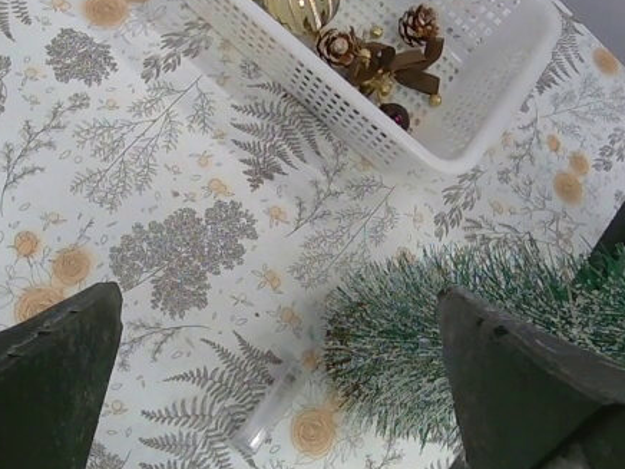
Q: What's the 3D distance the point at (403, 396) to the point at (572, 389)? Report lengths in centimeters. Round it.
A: 28 centimeters
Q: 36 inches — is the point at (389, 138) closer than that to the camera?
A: yes
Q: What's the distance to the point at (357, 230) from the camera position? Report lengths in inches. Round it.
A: 21 inches
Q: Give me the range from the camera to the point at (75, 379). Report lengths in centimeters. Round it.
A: 11 centimeters
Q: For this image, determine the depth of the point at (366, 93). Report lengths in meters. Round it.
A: 0.56 meters
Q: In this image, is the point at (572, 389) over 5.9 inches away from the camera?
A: no
